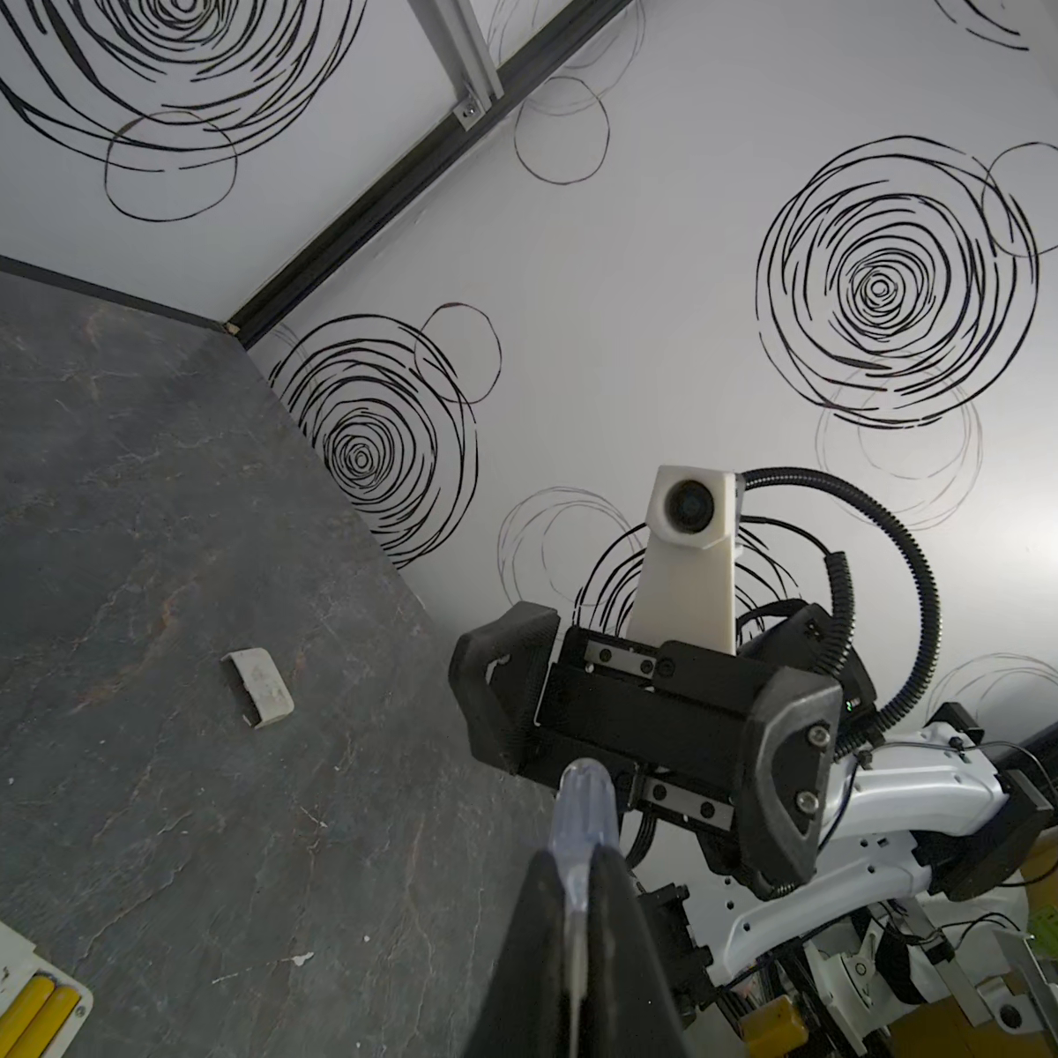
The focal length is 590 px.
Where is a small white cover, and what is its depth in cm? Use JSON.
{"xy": [258, 686], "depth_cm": 43.6}
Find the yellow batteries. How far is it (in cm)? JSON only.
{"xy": [25, 1012], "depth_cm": 23.5}
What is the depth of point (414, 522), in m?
0.806
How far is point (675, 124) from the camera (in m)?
0.718
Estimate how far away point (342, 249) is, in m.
0.752
